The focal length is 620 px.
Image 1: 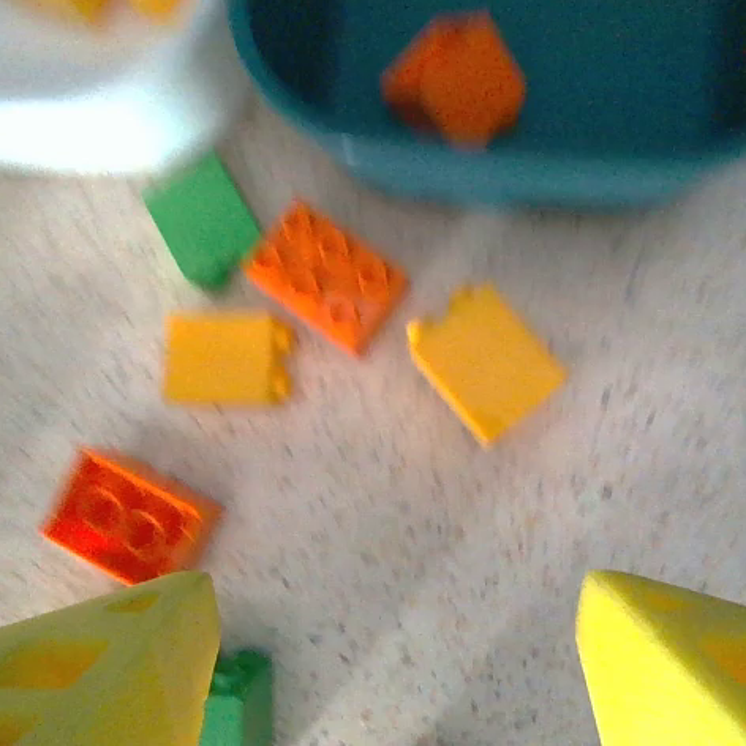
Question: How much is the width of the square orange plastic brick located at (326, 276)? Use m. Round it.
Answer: About 0.03 meters

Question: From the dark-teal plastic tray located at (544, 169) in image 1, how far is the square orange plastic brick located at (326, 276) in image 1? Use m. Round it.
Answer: About 0.08 meters

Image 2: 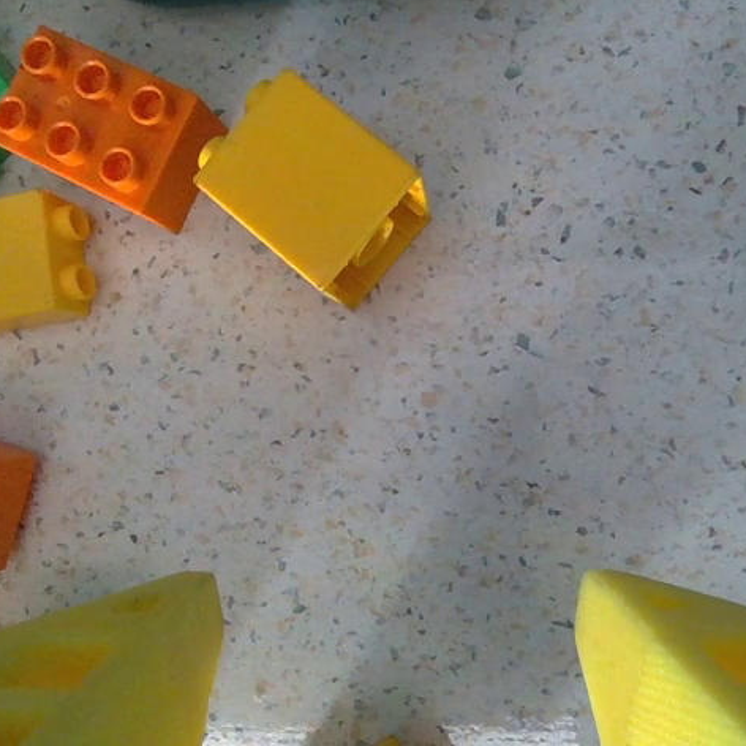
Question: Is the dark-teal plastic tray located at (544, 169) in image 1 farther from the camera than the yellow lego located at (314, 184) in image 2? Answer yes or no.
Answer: Yes

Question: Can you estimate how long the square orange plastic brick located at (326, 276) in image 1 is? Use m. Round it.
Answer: About 0.05 meters

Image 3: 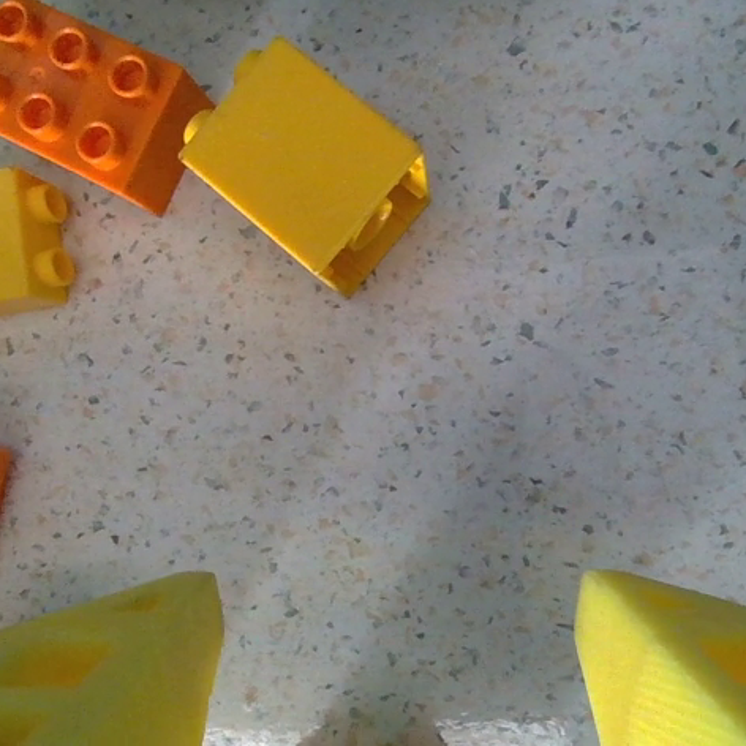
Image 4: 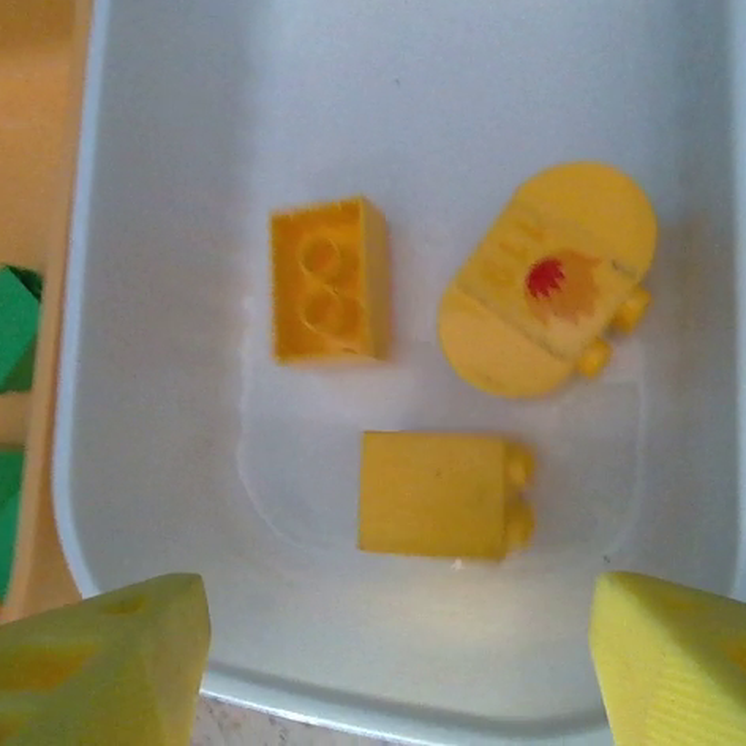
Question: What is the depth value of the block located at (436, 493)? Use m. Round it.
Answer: About 0.16 meters

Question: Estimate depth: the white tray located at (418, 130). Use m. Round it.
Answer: About 0.20 meters

